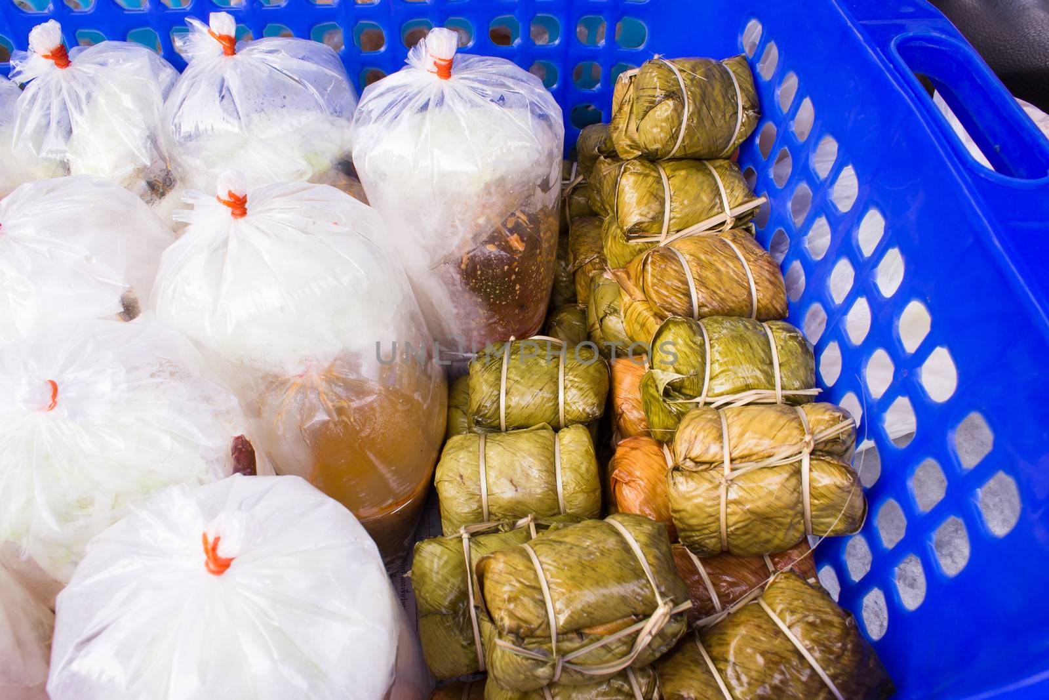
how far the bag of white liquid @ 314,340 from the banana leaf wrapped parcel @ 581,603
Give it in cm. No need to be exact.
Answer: 17 centimetres.
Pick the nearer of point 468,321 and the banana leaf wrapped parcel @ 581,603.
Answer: The banana leaf wrapped parcel @ 581,603.
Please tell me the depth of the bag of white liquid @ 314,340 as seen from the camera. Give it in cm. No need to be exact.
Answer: 35 centimetres.
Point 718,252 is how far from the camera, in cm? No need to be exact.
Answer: 42 centimetres.
